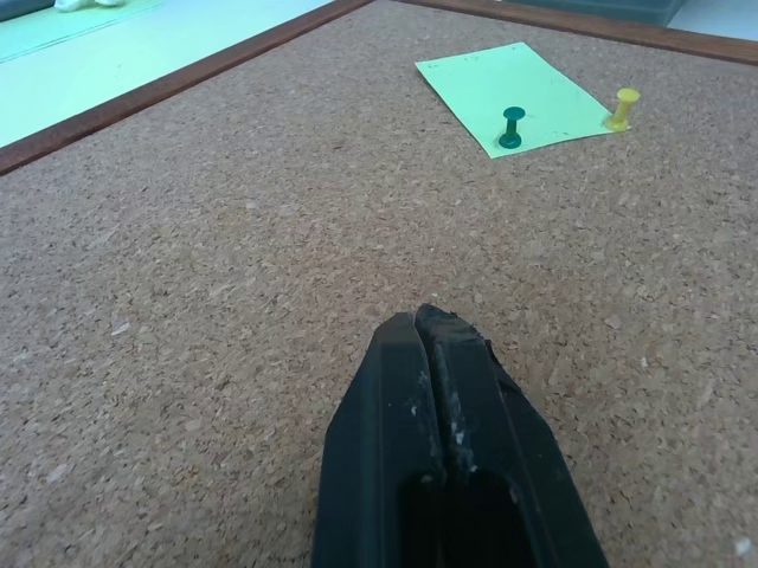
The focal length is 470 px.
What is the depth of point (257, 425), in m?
0.098
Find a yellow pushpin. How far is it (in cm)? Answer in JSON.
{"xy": [624, 107], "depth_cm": 15.4}
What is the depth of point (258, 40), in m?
0.246
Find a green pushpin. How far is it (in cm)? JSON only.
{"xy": [512, 129], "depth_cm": 15.7}
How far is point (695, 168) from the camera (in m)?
0.143
